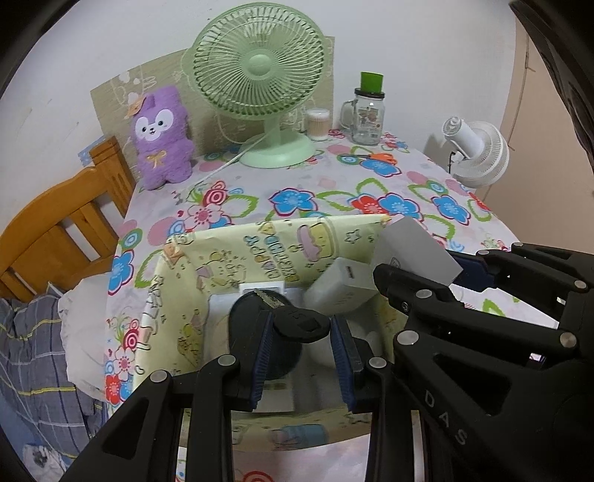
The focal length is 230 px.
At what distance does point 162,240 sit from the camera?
30.5cm

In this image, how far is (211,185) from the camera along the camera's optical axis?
393mm

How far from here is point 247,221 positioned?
0.320 metres

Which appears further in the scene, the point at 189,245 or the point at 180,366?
the point at 189,245

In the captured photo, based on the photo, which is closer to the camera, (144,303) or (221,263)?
(221,263)

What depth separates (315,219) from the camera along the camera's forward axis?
179mm

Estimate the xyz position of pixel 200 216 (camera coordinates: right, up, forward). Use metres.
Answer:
(-0.157, 0.068, 0.334)

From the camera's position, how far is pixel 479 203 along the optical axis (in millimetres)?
355

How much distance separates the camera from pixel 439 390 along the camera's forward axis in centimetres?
4.0

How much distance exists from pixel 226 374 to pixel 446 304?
0.080m

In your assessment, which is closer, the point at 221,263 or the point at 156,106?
the point at 221,263

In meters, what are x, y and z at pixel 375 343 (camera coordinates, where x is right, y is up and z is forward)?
(0.071, -0.079, 0.195)

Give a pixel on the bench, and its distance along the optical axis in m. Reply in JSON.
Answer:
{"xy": [334, 185], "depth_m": 0.373}

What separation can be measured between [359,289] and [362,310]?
51 mm

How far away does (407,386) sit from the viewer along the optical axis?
0.052 m

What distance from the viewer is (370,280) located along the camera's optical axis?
18.2cm

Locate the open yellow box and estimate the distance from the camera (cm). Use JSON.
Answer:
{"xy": [223, 256], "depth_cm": 19.0}

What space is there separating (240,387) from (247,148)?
46.3cm

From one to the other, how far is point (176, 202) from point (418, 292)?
41.3cm
